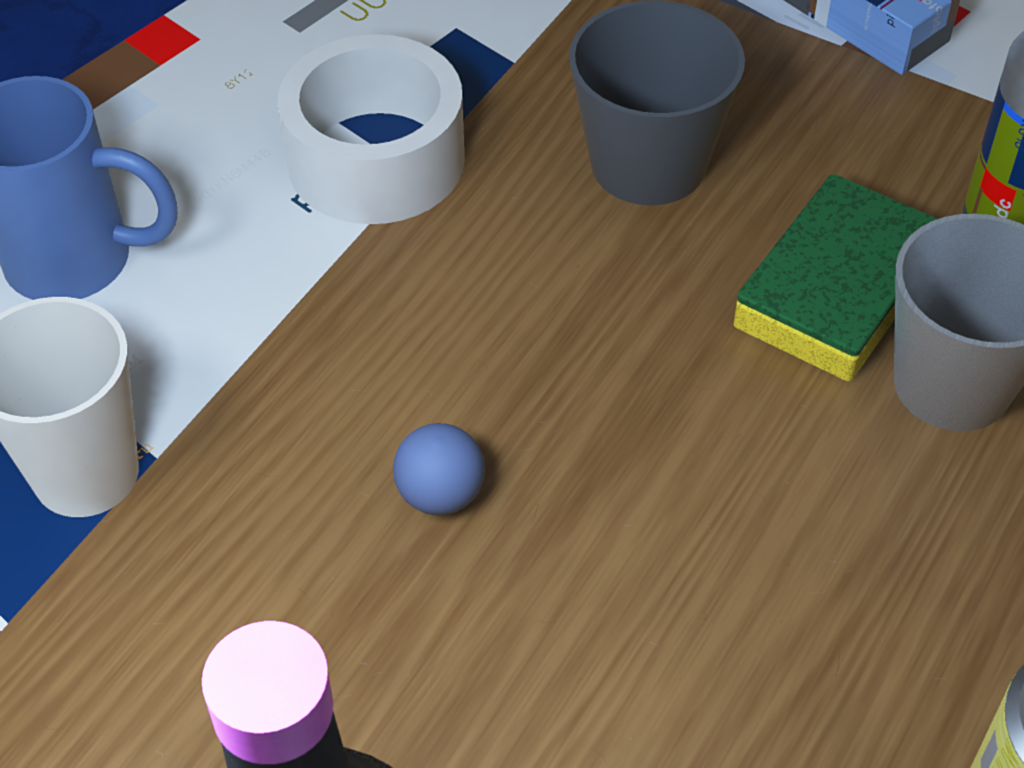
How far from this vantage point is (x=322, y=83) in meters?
0.933

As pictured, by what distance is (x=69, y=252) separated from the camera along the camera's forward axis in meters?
0.855

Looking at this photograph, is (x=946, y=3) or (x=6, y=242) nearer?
(x=6, y=242)

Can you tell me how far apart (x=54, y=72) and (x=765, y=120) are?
1520mm

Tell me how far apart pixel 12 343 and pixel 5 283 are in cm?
13.1

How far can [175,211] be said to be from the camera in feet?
2.804

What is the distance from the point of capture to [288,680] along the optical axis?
1.335ft

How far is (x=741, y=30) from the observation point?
1.010 m

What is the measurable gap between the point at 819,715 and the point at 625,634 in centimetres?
9.2

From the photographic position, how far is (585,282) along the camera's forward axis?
0.887 metres

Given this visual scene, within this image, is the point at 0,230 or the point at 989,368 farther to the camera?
the point at 0,230

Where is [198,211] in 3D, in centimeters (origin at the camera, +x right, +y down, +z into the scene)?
(-17.1, -9.4, 92.1)

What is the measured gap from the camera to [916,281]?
819mm

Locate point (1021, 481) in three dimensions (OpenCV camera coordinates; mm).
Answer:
(243, 47, 807)

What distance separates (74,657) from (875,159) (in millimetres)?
505

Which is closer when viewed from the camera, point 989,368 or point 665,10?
point 989,368

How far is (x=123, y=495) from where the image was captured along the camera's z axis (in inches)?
31.56

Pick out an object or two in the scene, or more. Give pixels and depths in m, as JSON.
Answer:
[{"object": "sponge", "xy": [831, 278], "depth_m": 0.852}]
